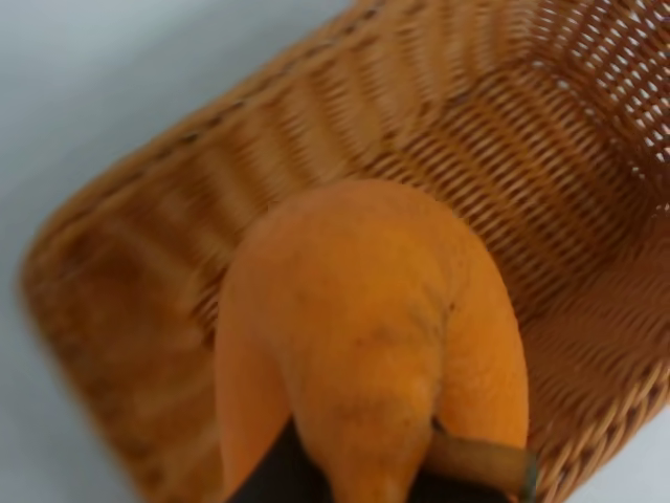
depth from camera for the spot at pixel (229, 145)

I'd estimate 25.6 centimeters.

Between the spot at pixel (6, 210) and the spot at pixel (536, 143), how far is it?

About 27.7 centimeters, straight-line.

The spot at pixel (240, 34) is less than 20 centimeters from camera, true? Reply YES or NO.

NO.

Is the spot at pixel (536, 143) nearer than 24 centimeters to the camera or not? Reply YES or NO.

NO.

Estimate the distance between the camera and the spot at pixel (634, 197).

Roughly 32.8 centimeters from the viewpoint.

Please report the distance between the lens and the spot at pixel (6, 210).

Estimated at 33.4 centimeters.

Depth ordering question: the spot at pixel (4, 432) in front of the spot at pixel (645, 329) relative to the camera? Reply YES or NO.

NO.

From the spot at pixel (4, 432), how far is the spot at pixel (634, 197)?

It's about 33.4 centimeters.

